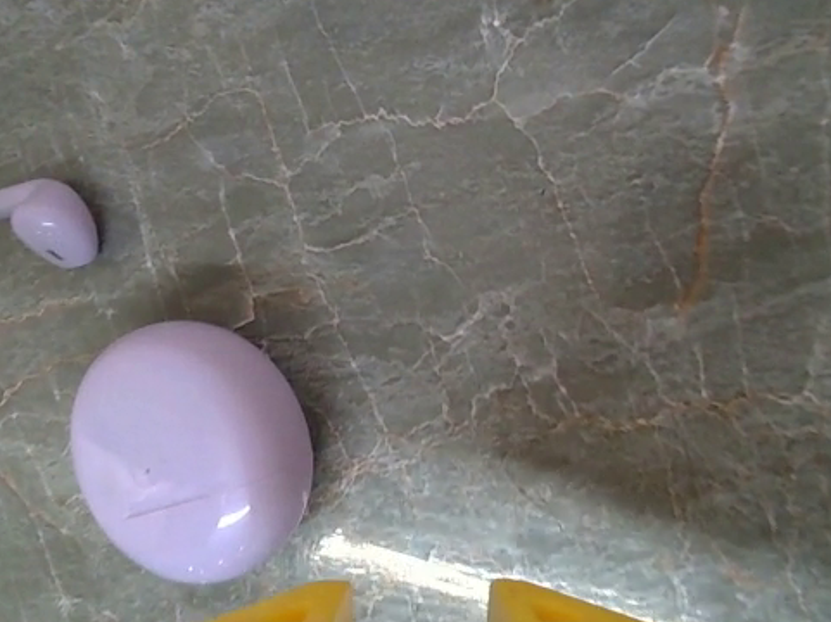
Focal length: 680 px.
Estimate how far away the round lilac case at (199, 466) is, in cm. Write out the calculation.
Physical size ~ 4.7 cm
Edges: (132, 332), (250, 567)
Size in the image = sqrt((250 - 132)**2 + (567 - 332)**2) = 263 px
Distance from the camera = focal length * physical size / size in the image = 680 * 4.7 / 263 = 12.2 cm
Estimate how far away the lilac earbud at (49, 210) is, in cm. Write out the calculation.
Physical size ~ 1.4 cm
Edges: (26, 244), (67, 186)
Size in the image = sqrt((67 - 26)**2 + (244 - 186)**2) = 71 px
Distance from the camera = focal length * physical size / size in the image = 680 * 1.4 / 71 = 13.4 cm
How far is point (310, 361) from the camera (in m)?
0.127
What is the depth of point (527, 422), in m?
0.113
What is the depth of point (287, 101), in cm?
11.9
